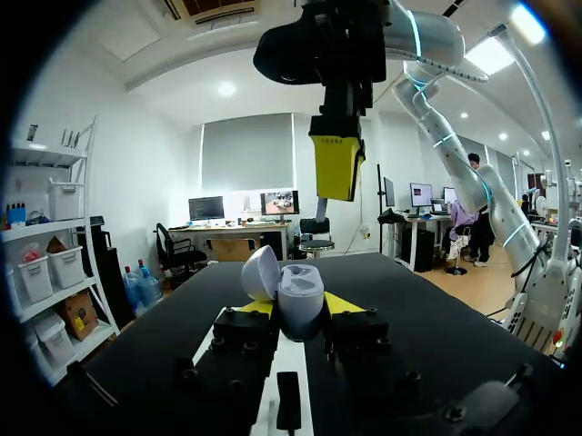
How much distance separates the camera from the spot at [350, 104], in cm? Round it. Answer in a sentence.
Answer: The distance from the camera to the spot at [350, 104] is 9 centimetres.
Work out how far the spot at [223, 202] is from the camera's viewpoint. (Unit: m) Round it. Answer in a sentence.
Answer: In camera coordinates, the spot at [223, 202] has a depth of 2.64 metres.
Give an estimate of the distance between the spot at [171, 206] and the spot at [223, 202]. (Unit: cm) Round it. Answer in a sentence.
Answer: Measured in 3D, the distance from the spot at [171, 206] to the spot at [223, 202] is 83 centimetres.
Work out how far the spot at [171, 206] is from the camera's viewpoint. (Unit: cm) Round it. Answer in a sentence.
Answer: Seen from the camera, the spot at [171, 206] lies at a depth of 238 centimetres.
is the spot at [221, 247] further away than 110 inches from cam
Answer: no
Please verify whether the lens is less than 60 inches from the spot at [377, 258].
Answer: yes
